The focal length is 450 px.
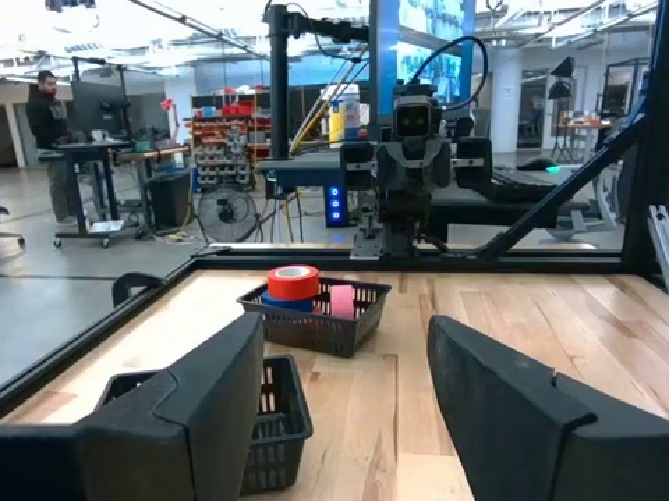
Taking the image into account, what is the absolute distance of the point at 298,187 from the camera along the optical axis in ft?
3.642

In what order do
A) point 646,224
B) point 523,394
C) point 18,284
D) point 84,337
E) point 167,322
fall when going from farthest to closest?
1. point 18,284
2. point 646,224
3. point 167,322
4. point 84,337
5. point 523,394

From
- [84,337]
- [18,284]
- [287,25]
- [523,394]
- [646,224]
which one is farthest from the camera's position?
[18,284]

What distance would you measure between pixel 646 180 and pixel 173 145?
3.929 metres

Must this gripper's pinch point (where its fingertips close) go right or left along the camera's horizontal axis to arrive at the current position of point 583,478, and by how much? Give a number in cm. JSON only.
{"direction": "right", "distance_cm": 2.8}

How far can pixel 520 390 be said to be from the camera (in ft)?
0.230

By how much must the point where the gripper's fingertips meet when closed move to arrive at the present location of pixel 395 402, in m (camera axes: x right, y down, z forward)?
(0.049, 0.112, 0.284)

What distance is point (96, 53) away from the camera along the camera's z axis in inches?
169.39

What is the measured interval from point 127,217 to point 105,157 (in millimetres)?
604

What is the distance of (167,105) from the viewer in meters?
4.267

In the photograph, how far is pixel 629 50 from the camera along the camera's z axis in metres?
3.781

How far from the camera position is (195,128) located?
3.580m

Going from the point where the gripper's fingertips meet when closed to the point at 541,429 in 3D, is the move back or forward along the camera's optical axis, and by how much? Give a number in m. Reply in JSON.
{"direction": "back", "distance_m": 0.045}

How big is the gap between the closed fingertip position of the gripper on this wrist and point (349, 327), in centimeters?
36.8

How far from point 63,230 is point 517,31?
4.234 meters

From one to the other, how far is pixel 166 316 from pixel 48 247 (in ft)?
12.557

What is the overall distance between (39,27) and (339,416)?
5312 millimetres

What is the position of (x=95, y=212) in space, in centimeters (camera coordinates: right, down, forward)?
(-209.0, -33.5, 380.5)

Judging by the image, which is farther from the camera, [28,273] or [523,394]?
[28,273]

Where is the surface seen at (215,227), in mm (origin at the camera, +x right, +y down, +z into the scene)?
(-934, -179, 3478)

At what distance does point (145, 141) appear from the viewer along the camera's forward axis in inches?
148.83

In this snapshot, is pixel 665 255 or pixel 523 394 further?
pixel 665 255

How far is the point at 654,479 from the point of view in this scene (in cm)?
4.7

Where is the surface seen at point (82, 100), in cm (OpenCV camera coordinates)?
(-199.4, -118.8, 344.4)

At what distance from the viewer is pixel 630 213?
0.658m

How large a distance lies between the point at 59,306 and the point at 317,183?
2.217 metres

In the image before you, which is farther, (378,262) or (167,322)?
(378,262)
